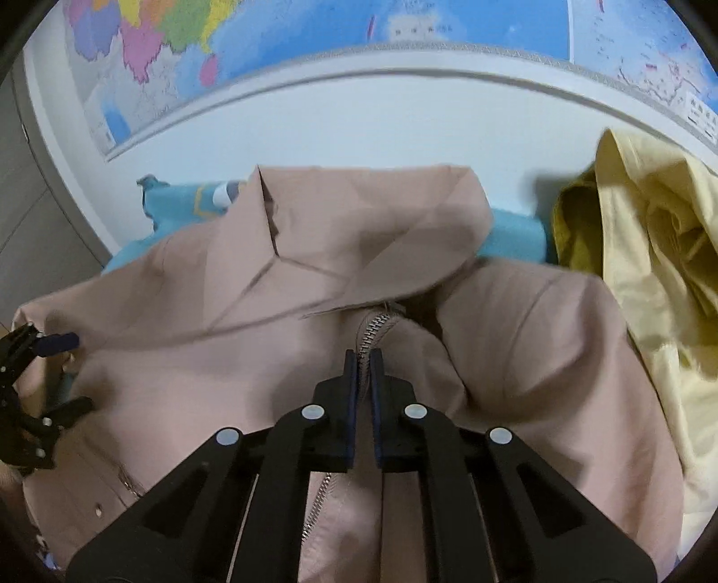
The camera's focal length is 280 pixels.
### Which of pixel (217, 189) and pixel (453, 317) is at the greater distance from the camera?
Pixel (217, 189)

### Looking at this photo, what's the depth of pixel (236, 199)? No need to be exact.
204 mm

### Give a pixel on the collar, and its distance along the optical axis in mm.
(359, 233), 193 mm

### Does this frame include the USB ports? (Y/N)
N

